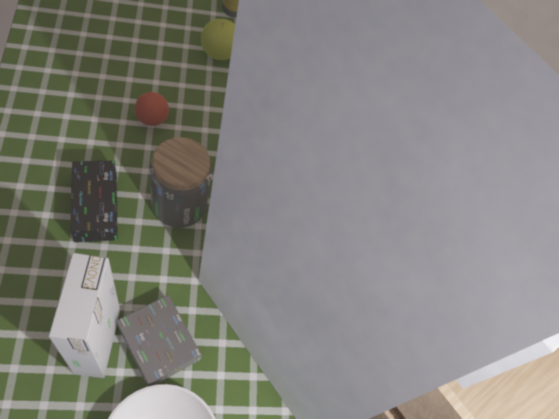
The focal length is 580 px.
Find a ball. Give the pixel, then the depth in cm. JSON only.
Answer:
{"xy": [151, 109], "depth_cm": 85.8}

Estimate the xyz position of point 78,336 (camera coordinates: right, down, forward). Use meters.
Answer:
(-0.195, 0.123, 0.561)

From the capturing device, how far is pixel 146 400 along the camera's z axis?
0.70 m

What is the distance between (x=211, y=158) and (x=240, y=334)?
0.932 ft

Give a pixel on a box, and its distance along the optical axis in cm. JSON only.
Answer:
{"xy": [158, 341], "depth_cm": 72.3}

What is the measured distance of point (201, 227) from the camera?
2.738 feet

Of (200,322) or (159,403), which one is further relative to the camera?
(200,322)

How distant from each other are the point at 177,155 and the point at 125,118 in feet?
0.67

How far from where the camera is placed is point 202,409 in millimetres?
695

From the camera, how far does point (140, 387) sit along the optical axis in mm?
720

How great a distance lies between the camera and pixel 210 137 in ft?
2.98

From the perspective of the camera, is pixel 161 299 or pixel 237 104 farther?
pixel 161 299

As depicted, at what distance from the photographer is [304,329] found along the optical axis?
550 millimetres

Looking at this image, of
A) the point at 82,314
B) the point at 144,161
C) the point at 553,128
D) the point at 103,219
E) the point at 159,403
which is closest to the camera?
the point at 553,128

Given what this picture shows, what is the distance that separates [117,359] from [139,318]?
5.9 centimetres

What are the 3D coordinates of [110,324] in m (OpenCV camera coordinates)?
(-0.203, 0.138, 0.692)

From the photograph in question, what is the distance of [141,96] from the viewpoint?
0.87 meters

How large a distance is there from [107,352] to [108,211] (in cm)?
18.6

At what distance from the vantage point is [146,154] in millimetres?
874

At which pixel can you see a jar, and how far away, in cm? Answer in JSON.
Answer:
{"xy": [179, 181], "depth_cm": 72.3}
